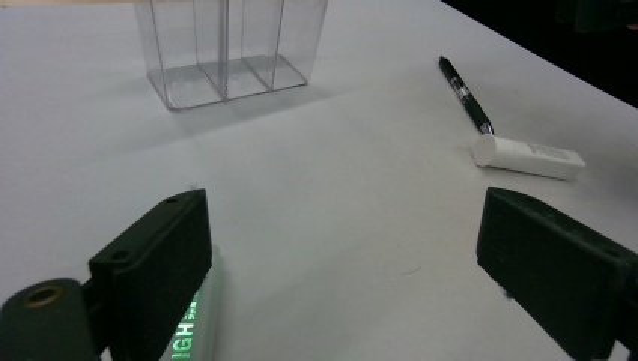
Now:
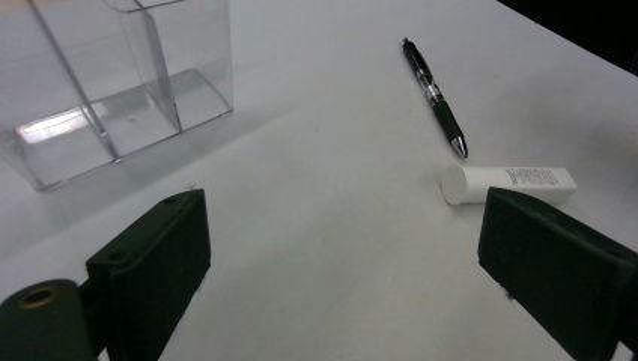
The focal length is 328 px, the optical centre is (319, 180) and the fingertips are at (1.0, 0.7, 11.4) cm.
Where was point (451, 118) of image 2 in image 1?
[480, 110]
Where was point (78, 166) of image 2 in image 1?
[199, 99]
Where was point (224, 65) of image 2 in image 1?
[309, 54]
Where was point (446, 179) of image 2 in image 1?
[477, 150]
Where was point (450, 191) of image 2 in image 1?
[480, 157]
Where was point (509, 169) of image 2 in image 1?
[530, 144]
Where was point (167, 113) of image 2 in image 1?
[262, 78]
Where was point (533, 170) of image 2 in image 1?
[549, 148]
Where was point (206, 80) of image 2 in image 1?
[289, 63]
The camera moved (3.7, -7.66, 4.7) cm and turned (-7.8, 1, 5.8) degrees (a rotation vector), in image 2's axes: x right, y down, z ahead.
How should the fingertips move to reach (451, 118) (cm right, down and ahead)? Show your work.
Same point in image 1: (480, 110)
Lens distortion: small
With the camera's turn undone = (480, 110) rotated by (7.8, -1, -5.8) degrees = (469, 46)
Parallax in y = 46 - 118 = -72 px
Pixels from centre = 46 - 180 = -134 px
Depth = (focal length * move down - pixels from centre * move ahead) / parallax = (328 * (-7.66) - (-134) * 4.7) / (-72) = (-2512.48 - (-629.8)) / (-72) = -1882.68 / (-72) = 26.1 cm
Right of the camera = (x - centre x) * depth / focal length = (451 - 319) * 26.1 / 328 = 10.5 cm
Down from the camera = (y - centre y) * depth / focal length = (118 - 180) * 26.1 / 328 = -4.9 cm
From the fingertips = (right, down, depth) - fingertips = (10.5, -4.9, 26.1) - (1.0, 0.7, 11.4) = (9.5, -5.6, 14.7) cm
Is that point where the fingertips would close? no
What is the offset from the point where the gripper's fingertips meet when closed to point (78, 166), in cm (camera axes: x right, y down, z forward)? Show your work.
Same point in image 1: (199, 99)
Lens distortion: small
With the camera's turn undone = (199, 99) rotated by (7.8, -1, -5.8) degrees = (177, 63)
Parallax in y = 63 - 166 = -103 px
Pixels from centre = 63 - 180 = -117 px
Depth = (focal length * move down - pixels from centre * move ahead) / parallax = (328 * (-7.66) - (-117) * 4.7) / (-103) = (-2512.48 - (-549.9)) / (-103) = -1962.58 / (-103) = 19.1 cm
Right of the camera ≈ -14.2 cm
Down from the camera ≈ -0.9 cm
From the fingertips = (right, down, depth) - fingertips = (-14.2, -0.9, 19.1) - (1.0, 0.7, 11.4) = (-15.2, -1.6, 7.7) cm
Is that point where the fingertips would close? no
